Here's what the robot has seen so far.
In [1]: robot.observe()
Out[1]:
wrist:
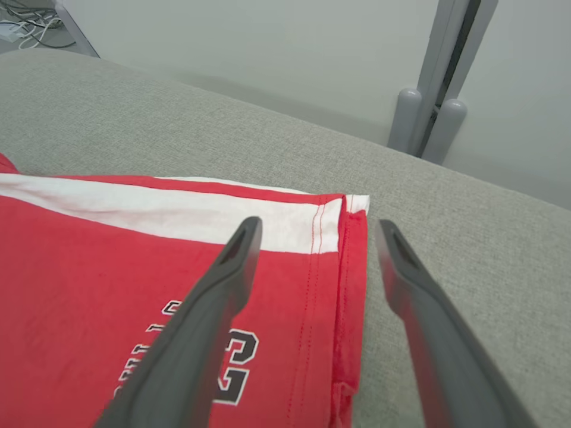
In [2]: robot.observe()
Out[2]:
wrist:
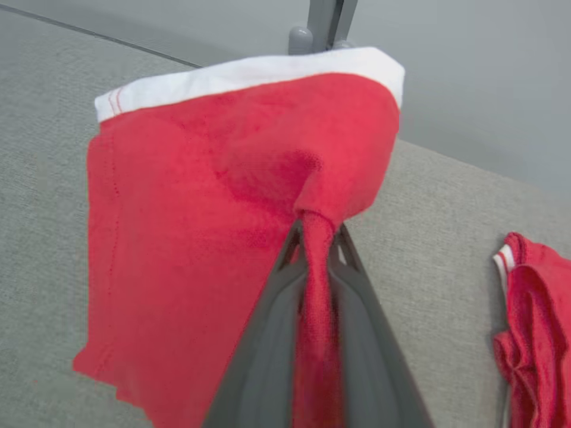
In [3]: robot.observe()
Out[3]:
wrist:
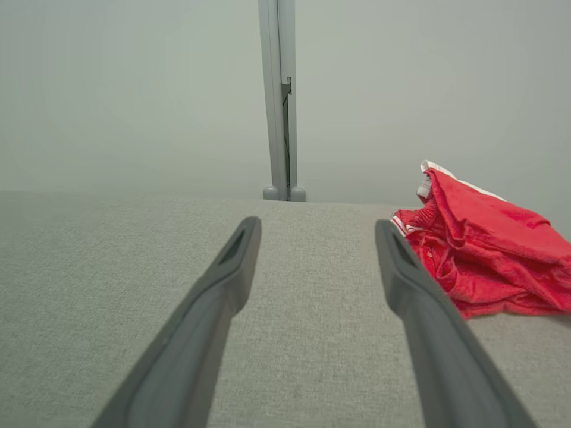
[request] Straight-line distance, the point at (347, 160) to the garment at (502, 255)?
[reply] Best guess: 481 millimetres.
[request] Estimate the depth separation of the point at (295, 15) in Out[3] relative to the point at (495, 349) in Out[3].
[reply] It's 342 millimetres farther away.
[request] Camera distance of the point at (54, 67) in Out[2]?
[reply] 245 millimetres.
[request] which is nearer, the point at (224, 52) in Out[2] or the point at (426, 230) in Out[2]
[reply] That's the point at (426, 230) in Out[2].
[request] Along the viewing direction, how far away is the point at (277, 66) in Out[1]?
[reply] Roughly 558 millimetres from the viewpoint.
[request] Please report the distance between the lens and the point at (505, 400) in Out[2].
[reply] The depth is 166 millimetres.
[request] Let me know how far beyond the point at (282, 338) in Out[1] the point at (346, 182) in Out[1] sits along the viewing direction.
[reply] by 71 millimetres
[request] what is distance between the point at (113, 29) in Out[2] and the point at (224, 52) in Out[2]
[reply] My estimate is 233 millimetres.
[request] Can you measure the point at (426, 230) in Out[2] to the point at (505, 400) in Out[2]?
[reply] 120 millimetres
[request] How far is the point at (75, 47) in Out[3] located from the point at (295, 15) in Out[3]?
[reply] I'd say 491 millimetres.
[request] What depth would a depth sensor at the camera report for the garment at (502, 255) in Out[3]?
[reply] Approximately 241 millimetres.
